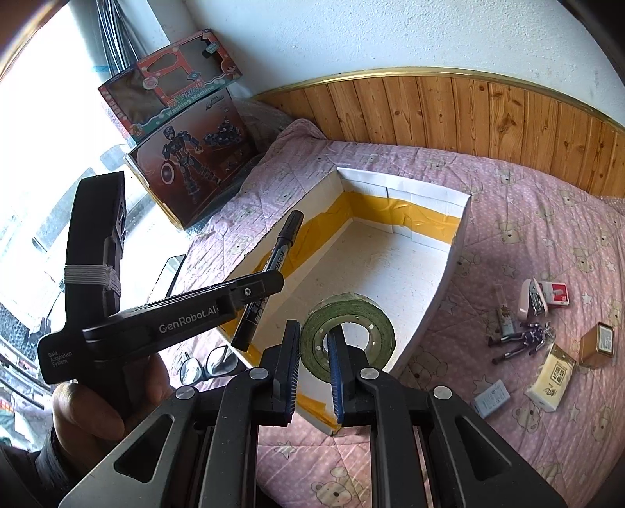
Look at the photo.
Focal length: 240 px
Say the depth of the surface at (403, 80).
A) 10 cm
B) 21 cm
C) 44 cm
C
Tell me the distance from the viewpoint to the surface at (284, 193).
A) 111 cm
B) 61 cm
C) 200 cm
D) 34 cm
B
Please tell me whether the surface at (248, 86) or the surface at (425, 226) is farther from the camera.
A) the surface at (425, 226)
B) the surface at (248, 86)
B
Please tell me the depth of the surface at (505, 292) as seen from the camera.
A) 48 cm
B) 15 cm
C) 27 cm
D) 8 cm
C
What distance separates the surface at (234, 184) from the camera?
A) 78 cm
B) 527 cm
C) 147 cm
D) 279 cm
A
